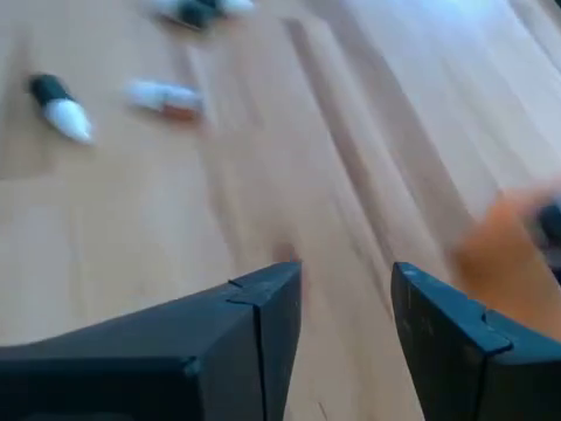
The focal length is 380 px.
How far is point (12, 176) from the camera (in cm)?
21.4
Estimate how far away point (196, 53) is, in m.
0.293
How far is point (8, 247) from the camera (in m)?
0.197
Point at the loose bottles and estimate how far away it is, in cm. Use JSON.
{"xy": [57, 111], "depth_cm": 22.3}
